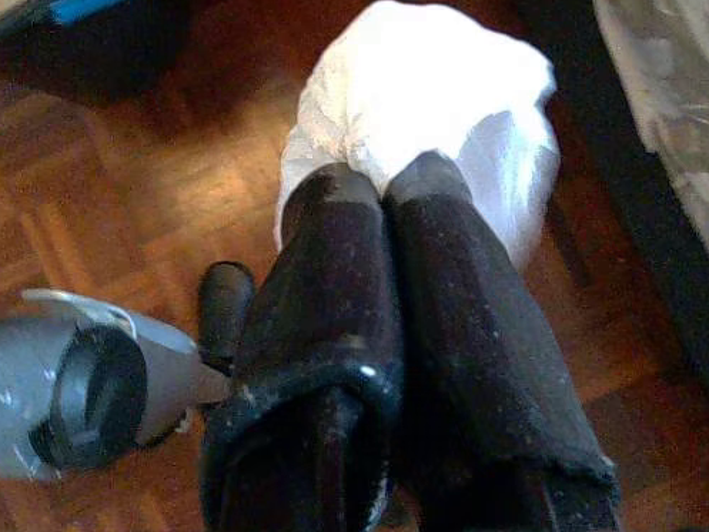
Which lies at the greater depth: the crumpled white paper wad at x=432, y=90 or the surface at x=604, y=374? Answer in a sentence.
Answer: The surface at x=604, y=374 is further away.
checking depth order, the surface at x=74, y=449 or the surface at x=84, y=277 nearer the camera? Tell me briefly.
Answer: The surface at x=74, y=449, it seems.
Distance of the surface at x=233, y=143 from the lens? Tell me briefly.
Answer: Maybe 660 millimetres.
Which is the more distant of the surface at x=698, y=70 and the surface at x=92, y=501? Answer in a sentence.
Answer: The surface at x=92, y=501 lies farther out.
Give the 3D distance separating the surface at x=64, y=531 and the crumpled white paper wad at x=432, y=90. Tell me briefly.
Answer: Best guess: 783 millimetres.
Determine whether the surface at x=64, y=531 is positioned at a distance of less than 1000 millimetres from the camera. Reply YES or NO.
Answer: YES
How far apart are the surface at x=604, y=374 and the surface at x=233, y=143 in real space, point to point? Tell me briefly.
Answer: Roughly 512 millimetres in a straight line.
